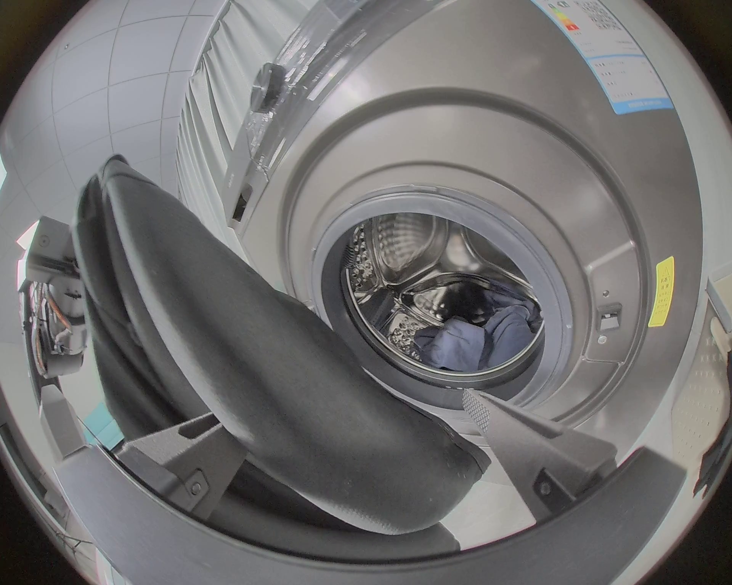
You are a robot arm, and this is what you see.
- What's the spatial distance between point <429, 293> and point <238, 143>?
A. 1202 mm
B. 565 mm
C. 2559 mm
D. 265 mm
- B. 565 mm
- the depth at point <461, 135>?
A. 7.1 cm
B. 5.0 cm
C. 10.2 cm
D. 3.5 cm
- C. 10.2 cm
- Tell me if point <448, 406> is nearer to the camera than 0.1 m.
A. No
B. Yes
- A. No
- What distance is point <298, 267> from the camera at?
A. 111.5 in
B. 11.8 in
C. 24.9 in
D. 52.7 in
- B. 11.8 in
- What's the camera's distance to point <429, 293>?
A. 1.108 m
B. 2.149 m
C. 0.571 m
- C. 0.571 m
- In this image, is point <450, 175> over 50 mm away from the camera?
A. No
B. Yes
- B. Yes
